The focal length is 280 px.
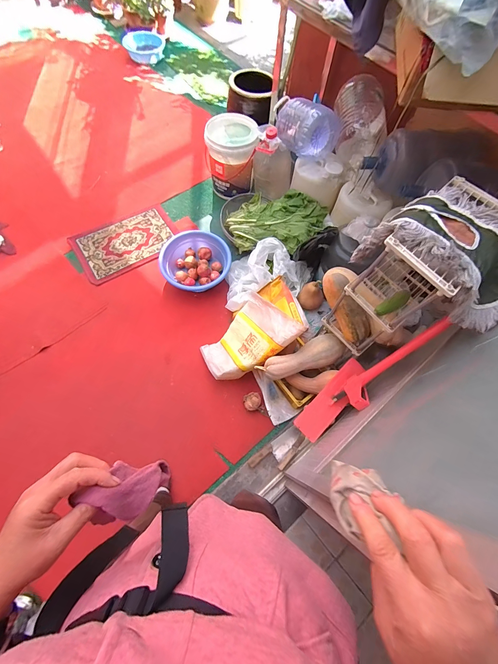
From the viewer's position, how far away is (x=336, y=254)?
143.5cm

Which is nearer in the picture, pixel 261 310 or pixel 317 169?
pixel 261 310

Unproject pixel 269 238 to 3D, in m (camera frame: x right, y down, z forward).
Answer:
(0.115, -0.524, 1.572)

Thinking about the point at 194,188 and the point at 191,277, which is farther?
the point at 194,188

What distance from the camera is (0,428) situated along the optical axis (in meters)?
1.504

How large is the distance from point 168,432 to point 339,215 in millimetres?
1528

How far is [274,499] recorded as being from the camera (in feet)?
3.966

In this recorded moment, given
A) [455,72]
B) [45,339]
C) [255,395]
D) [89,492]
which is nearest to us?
[89,492]

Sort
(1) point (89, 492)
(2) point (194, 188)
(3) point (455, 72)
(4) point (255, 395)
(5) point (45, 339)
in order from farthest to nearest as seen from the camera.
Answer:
(2) point (194, 188)
(5) point (45, 339)
(4) point (255, 395)
(3) point (455, 72)
(1) point (89, 492)

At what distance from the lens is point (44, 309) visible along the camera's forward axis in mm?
1613

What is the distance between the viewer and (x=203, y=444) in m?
1.395

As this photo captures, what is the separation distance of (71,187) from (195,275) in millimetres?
1285

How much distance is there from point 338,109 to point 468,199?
1083 mm

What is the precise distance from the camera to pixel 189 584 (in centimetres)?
29.7

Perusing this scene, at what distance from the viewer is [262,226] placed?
1.690 m

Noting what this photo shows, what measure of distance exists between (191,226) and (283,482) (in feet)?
5.478

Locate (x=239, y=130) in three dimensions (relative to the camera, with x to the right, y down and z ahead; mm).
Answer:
(-61, -1304, 1813)

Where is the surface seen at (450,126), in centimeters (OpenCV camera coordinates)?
(97.0, -98.7, 134.6)

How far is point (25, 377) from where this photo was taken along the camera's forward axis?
5.038 ft

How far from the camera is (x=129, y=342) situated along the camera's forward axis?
1581 mm

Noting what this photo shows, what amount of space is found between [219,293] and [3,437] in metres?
1.411

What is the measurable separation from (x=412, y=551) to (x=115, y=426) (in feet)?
5.090

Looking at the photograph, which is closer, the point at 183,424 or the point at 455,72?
the point at 455,72
